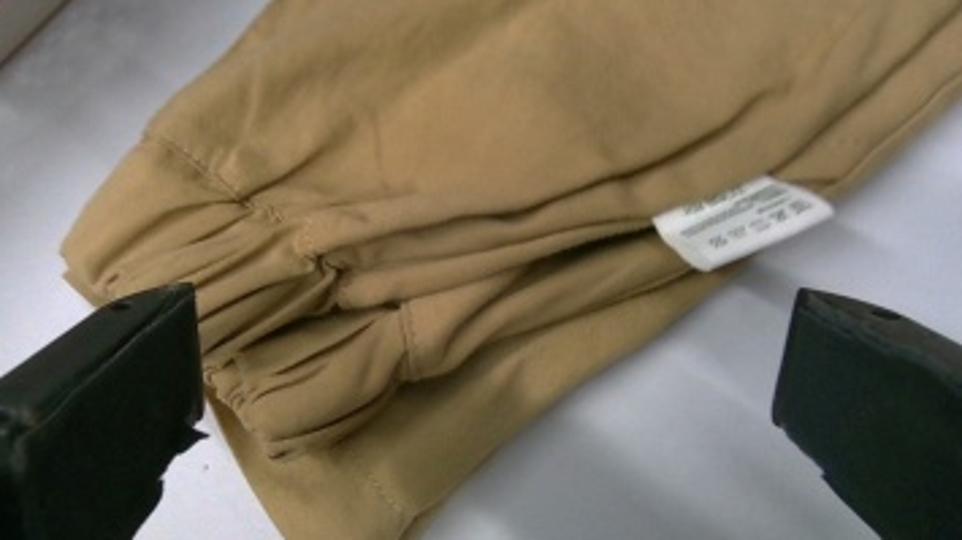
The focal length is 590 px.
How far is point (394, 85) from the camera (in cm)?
15.1
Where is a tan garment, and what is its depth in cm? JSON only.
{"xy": [489, 90], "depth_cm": 14.0}
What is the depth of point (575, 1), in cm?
14.7
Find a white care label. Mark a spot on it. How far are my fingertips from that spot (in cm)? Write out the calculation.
Where the fingertips would meet: pixel (473, 292), depth ≈ 11.2 cm
White care label: pixel (716, 229), depth ≈ 10.8 cm
Ahead = object depth - fingertip depth = 10.8 - 11.2 = -0.4 cm
Right of the fingertips ≈ 4.5 cm
Down from the fingertips ≈ -1.2 cm
Distance = √(ahead² + right² + down²) = √((-0.4)² + 4.5² + (-1.2)²) = 4.7 cm
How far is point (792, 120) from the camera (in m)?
0.116
